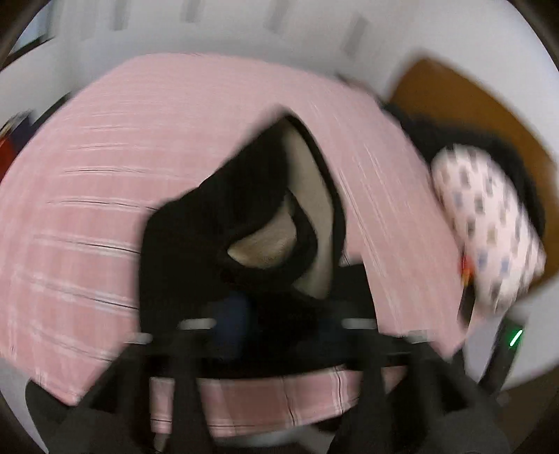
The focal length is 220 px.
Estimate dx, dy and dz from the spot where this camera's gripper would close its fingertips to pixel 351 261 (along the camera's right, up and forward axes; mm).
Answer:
(148, -33, 284)

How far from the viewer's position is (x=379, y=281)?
407 mm

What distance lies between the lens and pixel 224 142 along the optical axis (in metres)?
0.493

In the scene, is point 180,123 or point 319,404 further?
point 180,123

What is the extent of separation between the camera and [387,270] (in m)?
0.429

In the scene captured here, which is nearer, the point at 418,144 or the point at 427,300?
the point at 427,300

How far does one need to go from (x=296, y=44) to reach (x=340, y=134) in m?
1.627

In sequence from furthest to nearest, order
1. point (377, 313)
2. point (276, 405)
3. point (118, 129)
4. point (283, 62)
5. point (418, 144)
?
point (283, 62)
point (418, 144)
point (118, 129)
point (377, 313)
point (276, 405)

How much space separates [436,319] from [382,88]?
224.4cm

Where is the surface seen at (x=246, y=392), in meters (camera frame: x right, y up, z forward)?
(-0.045, -0.236, 0.238)

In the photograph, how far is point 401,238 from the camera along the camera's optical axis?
50.3cm

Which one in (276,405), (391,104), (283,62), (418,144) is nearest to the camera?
(276,405)

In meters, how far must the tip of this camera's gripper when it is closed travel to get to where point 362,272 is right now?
0.324

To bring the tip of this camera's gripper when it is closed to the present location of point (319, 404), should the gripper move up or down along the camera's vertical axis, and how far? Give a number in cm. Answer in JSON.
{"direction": "down", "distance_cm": 24.3}

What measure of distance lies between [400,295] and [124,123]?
83.5 centimetres

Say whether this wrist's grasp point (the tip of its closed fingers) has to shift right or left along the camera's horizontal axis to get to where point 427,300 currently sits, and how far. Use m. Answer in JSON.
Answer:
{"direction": "right", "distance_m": 0.364}

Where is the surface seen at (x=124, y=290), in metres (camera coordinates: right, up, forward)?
(-0.238, -0.097, 0.259)

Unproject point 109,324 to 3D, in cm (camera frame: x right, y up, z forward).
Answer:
(-24.9, -14.4, 21.9)

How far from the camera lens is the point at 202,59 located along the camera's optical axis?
2.980ft

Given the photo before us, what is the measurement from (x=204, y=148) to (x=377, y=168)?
54.0cm

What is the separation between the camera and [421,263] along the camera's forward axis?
18.65 inches

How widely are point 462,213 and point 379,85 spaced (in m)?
1.925

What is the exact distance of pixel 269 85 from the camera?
82.4 centimetres

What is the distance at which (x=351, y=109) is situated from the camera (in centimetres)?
93.7

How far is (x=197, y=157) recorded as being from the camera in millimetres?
439

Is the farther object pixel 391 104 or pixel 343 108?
pixel 391 104

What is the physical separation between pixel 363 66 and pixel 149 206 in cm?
246.3
